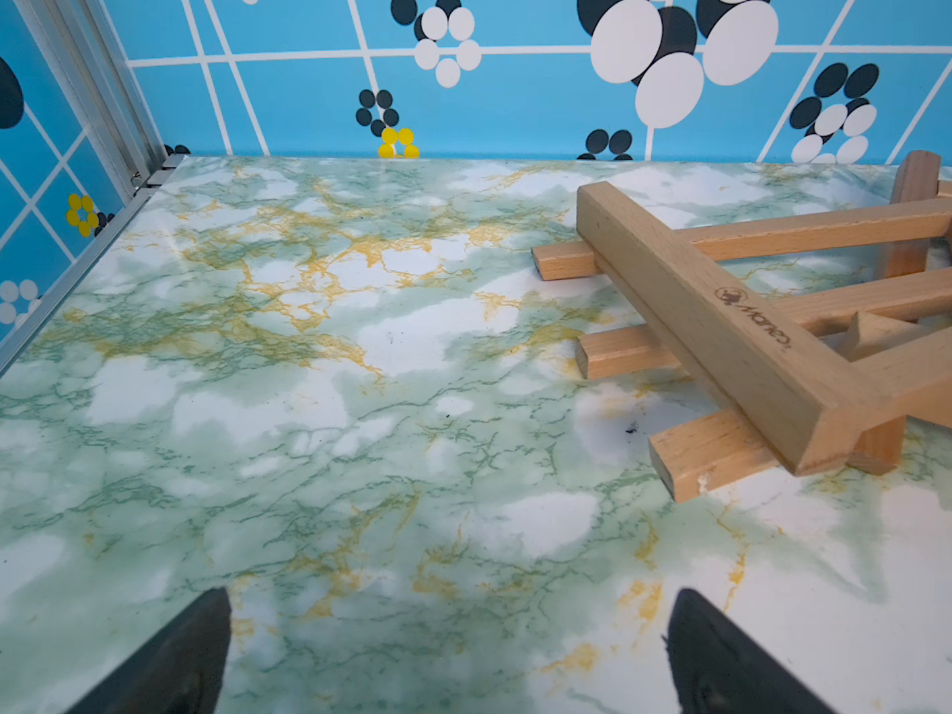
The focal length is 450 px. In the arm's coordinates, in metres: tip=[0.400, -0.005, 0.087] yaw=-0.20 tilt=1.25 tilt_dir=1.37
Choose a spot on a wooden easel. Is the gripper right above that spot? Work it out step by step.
Wooden easel: at (815, 408)
Going straight down, the gripper lands at: (438, 694)
Gap right in the image ≈ 0.103 m
Gap up in the image ≈ 0.049 m
Image right, in the arm's axes = (cos(yaw), sin(yaw)) = (cos(-0.20), sin(-0.20)) = (0.980, -0.199)
Image up, in the arm's axes = (-sin(yaw), cos(yaw)) = (0.199, 0.980)
Move = gap right × image right + gap up × image up = 0.103 × (0.980, -0.199) + 0.049 × (0.199, 0.980) = (0.111, 0.028) m
Target = tip + move = (0.400, -0.005) + (0.111, 0.028) = (0.511, 0.023) m
Length of the move = √(0.111² + 0.028²) = 0.114 m
Lined up (within 0.02 m)? 0.114 ≥ 0.02, so no
